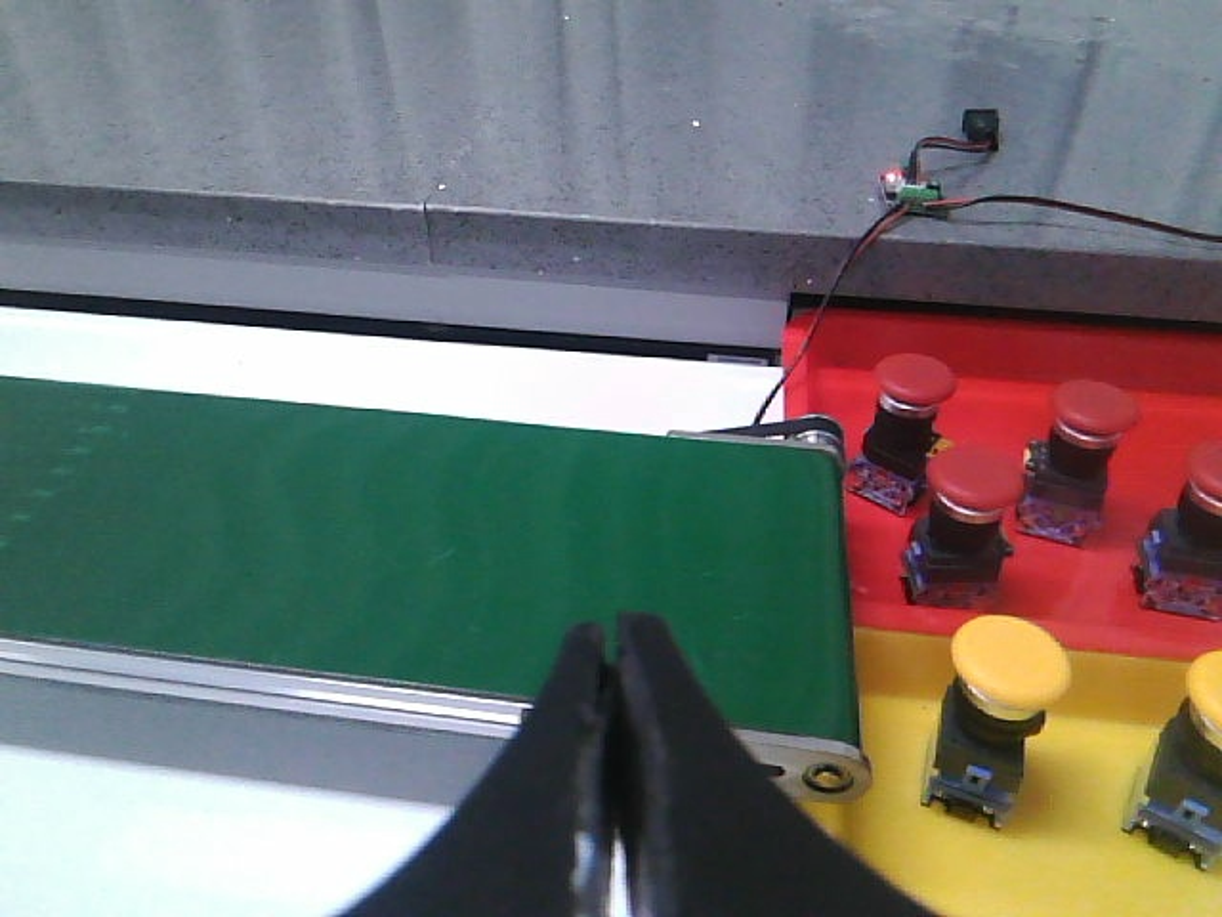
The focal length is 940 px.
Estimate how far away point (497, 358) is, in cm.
60.0
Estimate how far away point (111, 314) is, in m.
0.649
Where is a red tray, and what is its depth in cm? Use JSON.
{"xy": [1007, 362], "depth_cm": 56.8}
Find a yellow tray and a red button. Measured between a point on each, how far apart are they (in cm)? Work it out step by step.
Yellow tray: at (1062, 858), depth ≈ 34.0 cm
Red button: at (919, 381), depth ≈ 44.4 cm
Difference in the image plane ≈ 17.8 cm
Depth difference = 44.4 − 34.0 = 10.4 cm
Distance = √(difference in the image plane² + depth difference²) = √(17.8² + 10.4²) = 20.6 cm
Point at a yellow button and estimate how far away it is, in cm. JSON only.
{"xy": [1007, 658], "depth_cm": 31.5}
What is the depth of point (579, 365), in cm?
59.4
